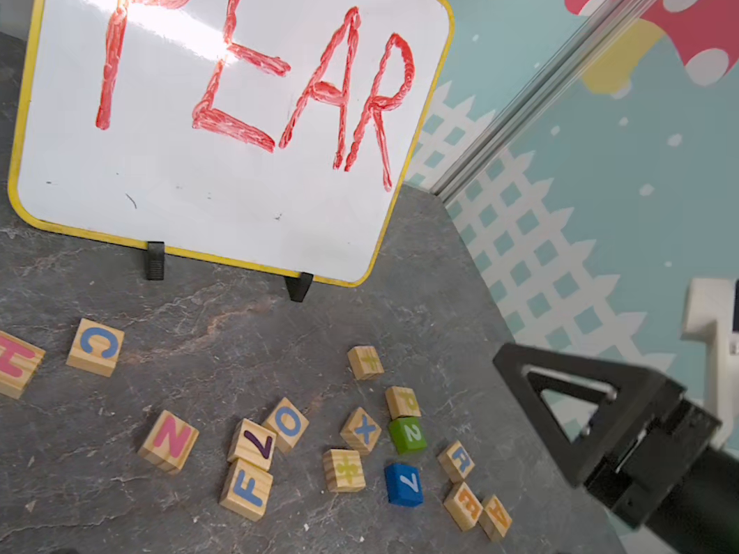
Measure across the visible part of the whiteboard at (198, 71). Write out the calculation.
Real size ≈ 35.1 cm
Endpoints: (29, 40), (424, 113)
Size in the image = √((424 - 29)² + (113 - 40)²) = 402 px
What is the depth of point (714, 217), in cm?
58.5
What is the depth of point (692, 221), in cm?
60.2
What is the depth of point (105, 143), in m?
0.338
